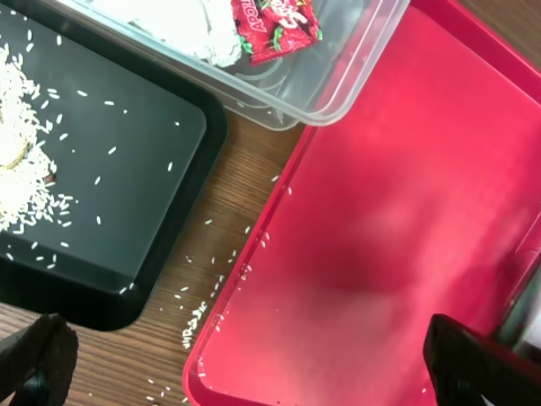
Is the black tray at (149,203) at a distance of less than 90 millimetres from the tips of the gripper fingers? no
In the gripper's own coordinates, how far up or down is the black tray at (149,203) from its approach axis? down: 52 millimetres
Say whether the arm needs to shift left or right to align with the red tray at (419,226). right
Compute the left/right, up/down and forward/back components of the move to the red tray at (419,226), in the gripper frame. right: 161 millimetres, down: 99 millimetres, forward: 233 millimetres
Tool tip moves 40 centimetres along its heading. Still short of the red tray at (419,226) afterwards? no
